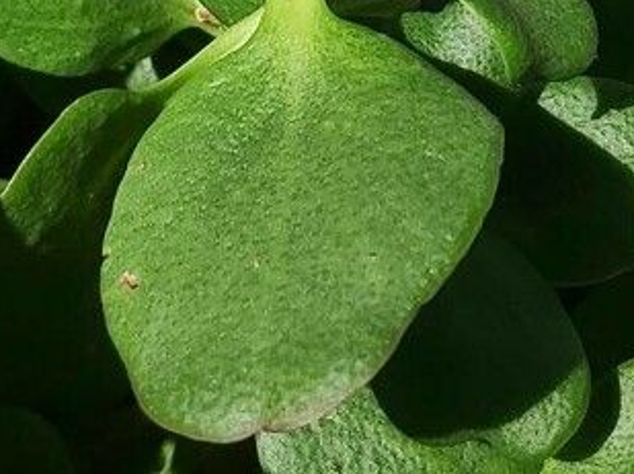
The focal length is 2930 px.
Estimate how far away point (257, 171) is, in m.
0.27
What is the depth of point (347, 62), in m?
0.27
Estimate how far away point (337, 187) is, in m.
0.26
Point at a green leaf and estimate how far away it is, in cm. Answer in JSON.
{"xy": [288, 220], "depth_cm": 25.7}
